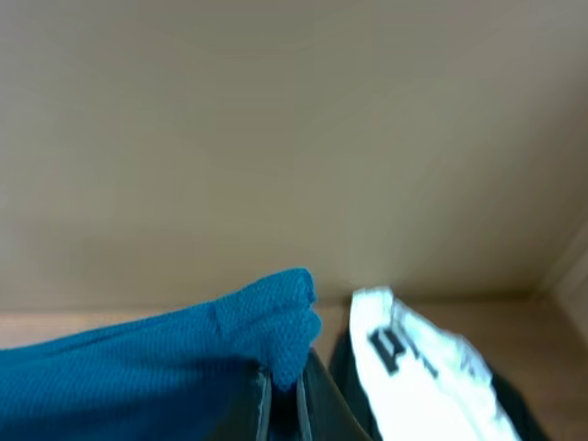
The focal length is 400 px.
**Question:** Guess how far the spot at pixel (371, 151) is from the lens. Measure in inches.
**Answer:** 20.9 inches

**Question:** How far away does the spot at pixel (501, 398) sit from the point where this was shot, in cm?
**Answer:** 59.9 centimeters

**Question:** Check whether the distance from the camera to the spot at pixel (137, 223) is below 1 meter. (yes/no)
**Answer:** Yes

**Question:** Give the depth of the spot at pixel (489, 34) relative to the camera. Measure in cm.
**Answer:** 42.7 centimeters

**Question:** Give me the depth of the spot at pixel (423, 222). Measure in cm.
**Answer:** 63.2 centimeters

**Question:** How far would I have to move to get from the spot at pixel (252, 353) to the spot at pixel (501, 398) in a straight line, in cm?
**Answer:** 65.1 centimeters

